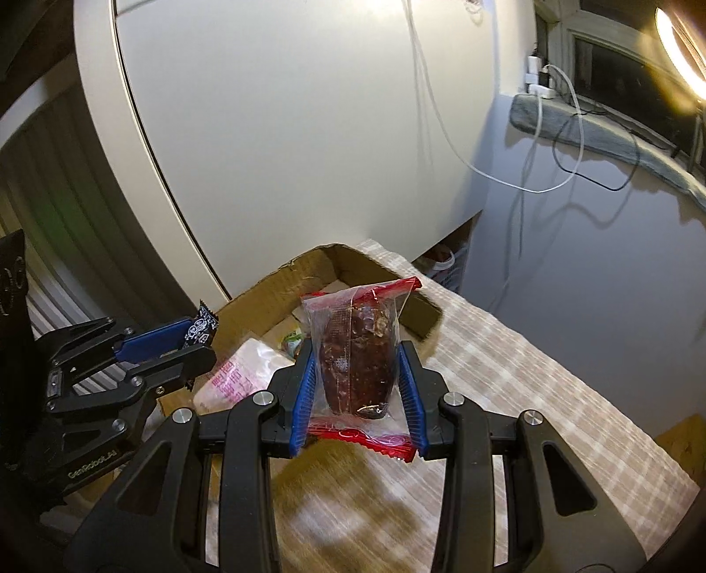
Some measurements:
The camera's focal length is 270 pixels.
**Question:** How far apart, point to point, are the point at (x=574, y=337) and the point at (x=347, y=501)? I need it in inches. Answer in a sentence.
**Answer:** The actual distance between the point at (x=574, y=337) and the point at (x=347, y=501) is close to 28.9 in.

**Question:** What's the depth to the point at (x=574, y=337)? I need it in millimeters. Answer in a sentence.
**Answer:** The camera sees the point at (x=574, y=337) at a depth of 563 mm.

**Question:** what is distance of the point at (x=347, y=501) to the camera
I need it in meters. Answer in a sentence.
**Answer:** Measured from the camera, the point at (x=347, y=501) is 0.173 m away.

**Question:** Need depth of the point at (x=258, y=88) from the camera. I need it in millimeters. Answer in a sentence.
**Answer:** Along the camera's viewing axis, the point at (x=258, y=88) is 206 mm out.

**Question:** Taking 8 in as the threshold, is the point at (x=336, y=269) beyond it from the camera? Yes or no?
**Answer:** Yes

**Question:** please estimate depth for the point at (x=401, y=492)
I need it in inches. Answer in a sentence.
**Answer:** The point at (x=401, y=492) has a depth from the camera of 6.9 in.

